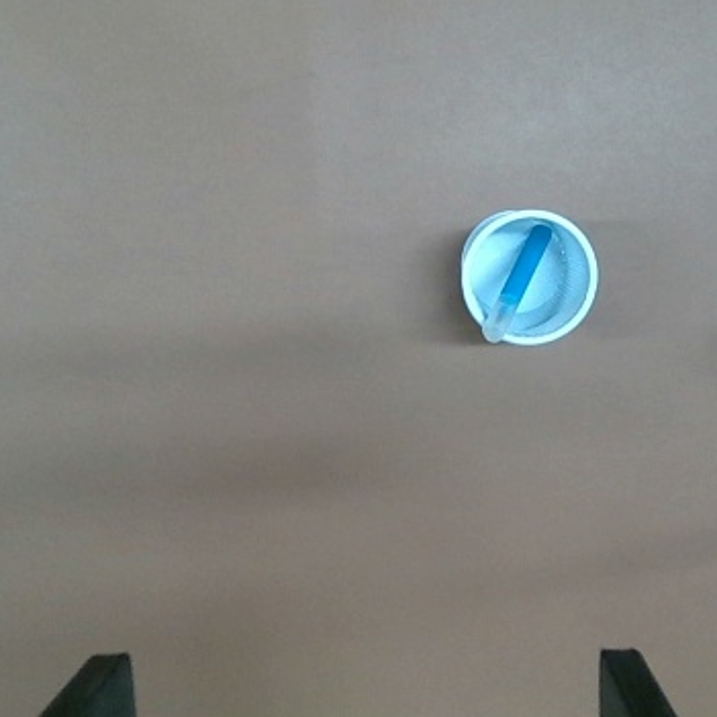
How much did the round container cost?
I can't tell its price from the photo.

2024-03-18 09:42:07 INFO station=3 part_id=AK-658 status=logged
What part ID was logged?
AK-658

Which way, up or down in the wrist camera picture, should the jaws move so they point straight at the blue cup seen at (530, 280)? Tell me briefly.
Looks like up.

Report the distance the blue cup seen at (530, 280) lies ahead of the fingertips along the gripper's heading. Roughly is fine. Answer in a sentence.
I'd say 41 cm.

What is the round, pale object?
It looks like a small open cup or container.

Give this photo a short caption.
Small cup holding a blue-and-clear stick

